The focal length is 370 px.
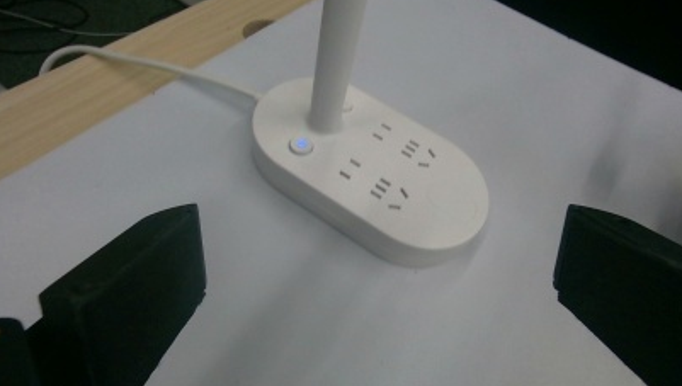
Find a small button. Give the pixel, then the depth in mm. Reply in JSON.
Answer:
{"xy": [300, 145], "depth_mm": 248}

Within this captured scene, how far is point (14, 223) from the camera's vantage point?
22.4 cm

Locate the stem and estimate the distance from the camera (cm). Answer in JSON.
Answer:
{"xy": [339, 56], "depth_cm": 20.9}

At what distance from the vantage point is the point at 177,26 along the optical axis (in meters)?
0.38

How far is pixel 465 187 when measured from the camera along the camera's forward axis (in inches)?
9.97

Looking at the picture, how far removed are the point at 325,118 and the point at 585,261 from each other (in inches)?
7.56

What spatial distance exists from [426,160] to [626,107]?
28.1 cm

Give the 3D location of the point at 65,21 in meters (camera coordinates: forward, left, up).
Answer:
(1.337, 0.998, 0.622)

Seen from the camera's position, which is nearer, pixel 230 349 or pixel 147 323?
pixel 147 323

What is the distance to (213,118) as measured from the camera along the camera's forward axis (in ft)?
0.95

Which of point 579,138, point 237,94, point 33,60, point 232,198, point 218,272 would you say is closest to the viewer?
point 218,272

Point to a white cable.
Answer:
(138, 60)

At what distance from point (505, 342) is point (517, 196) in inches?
4.71

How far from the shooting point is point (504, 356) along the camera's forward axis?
226mm

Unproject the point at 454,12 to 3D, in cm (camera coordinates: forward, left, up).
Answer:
(43.4, -13.5, 21.4)

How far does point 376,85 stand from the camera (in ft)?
1.12

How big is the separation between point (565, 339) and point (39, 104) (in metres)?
0.43

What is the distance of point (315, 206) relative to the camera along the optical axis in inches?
9.78

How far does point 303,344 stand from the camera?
0.695 feet

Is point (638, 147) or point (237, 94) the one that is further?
point (638, 147)
